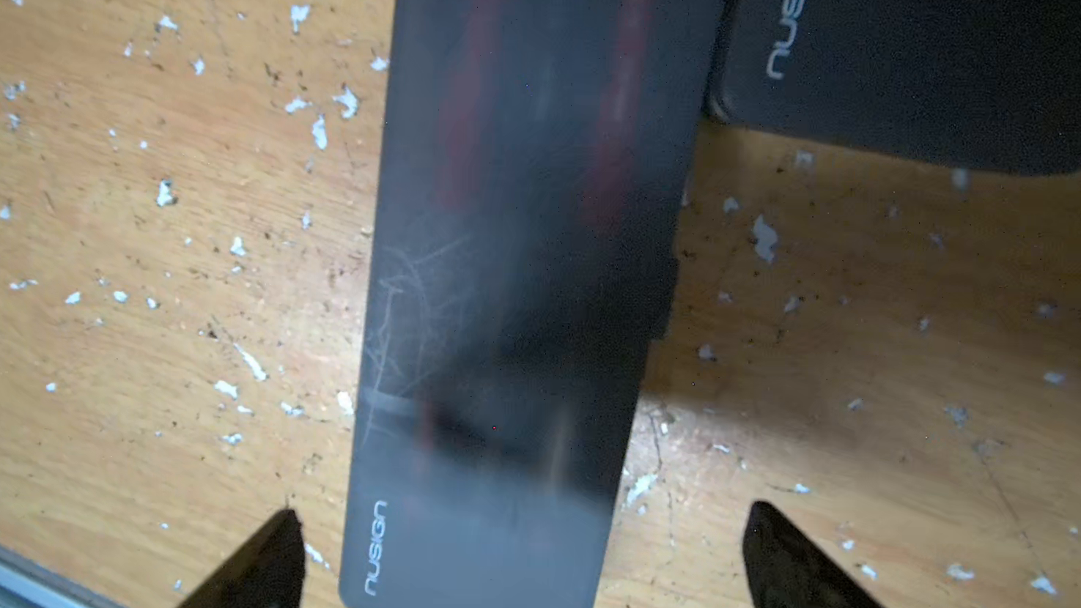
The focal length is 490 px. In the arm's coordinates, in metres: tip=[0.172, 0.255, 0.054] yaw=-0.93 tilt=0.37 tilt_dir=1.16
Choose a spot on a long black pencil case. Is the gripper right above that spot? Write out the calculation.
Long black pencil case: pixel (508, 275)
Where the gripper would land: (551, 468)
Gap right in the picture ≈ -0.010 m
Gap up in the picture ≈ 0.044 m
Picture right, in the arm's axes = (cos(yaw), sin(yaw)) = (cos(-0.93), sin(-0.93)) = (0.598, -0.802)
Picture up, in the arm's axes = (-sin(yaw), cos(yaw)) = (0.802, 0.598)
Move = gap right · picture right + gap up · picture up = -0.010 · (0.598, -0.802) + 0.044 · (0.802, 0.598) = (0.029, 0.034) m
Target = tip + move = (0.172, 0.255) + (0.029, 0.034) = (0.201, 0.289) m
Distance to move = √(0.029² + 0.034²) = 0.045 m
Lined up (within 0.02 m)? 0.045 ≥ 0.02, so no
